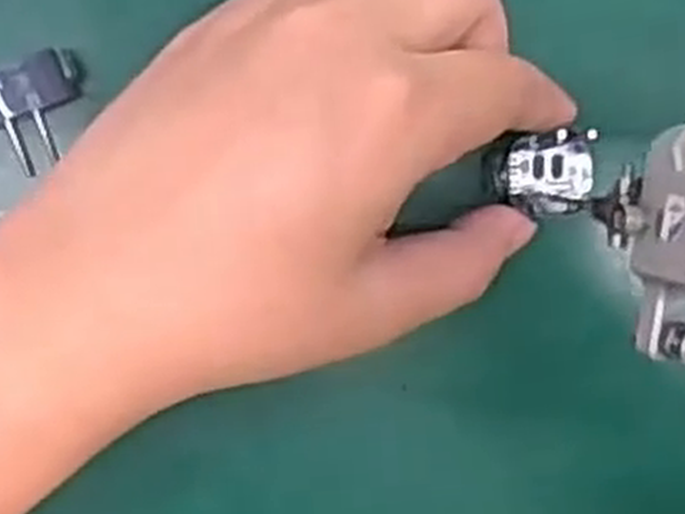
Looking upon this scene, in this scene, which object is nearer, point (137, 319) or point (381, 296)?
point (137, 319)

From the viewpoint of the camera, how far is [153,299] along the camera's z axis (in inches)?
9.57

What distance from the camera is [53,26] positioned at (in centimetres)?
30.4

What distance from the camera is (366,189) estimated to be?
0.830ft

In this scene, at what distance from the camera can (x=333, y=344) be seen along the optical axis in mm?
266

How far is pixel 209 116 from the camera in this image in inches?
9.98

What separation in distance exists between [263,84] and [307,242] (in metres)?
0.036

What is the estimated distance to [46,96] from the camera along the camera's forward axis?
0.943ft

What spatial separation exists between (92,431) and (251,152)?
0.072m

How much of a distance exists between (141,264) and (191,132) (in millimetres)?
32

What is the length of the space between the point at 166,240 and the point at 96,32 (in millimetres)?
90

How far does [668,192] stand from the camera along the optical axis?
0.248 metres

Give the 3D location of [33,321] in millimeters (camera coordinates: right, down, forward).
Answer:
(-66, 14, 238)

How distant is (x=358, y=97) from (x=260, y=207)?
1.25 inches

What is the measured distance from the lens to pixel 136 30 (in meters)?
0.310

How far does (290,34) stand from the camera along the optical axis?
256 millimetres

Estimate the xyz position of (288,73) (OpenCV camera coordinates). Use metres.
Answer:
(-0.012, -0.041, 0.253)

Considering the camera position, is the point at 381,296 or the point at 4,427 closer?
the point at 4,427

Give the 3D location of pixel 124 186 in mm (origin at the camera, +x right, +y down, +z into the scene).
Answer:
(-48, -16, 250)

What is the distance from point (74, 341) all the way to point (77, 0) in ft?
0.362

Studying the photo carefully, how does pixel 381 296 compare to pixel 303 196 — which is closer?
pixel 303 196
